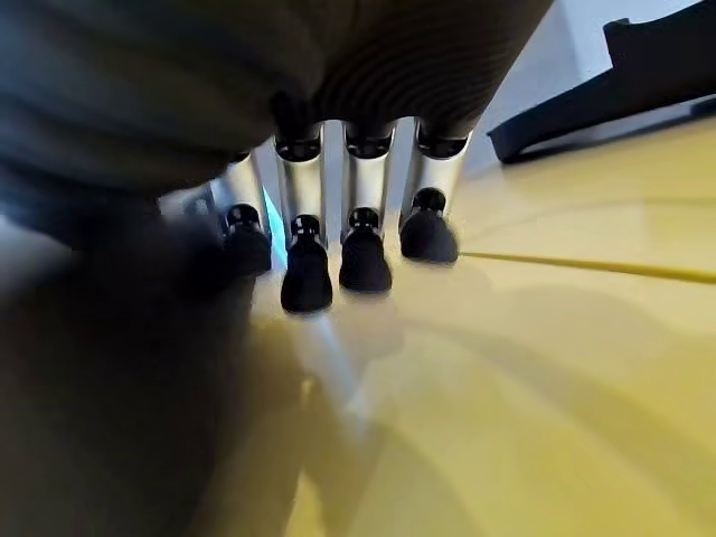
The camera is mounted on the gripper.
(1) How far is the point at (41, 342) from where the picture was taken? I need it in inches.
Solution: 3.1 in
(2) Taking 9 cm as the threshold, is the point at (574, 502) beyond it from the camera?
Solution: No
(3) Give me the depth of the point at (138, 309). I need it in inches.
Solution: 3.9 in
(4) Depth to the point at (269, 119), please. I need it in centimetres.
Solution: 6.3 cm
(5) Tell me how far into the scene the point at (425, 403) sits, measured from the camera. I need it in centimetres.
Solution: 10.8 cm
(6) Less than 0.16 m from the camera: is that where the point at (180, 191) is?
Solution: Yes
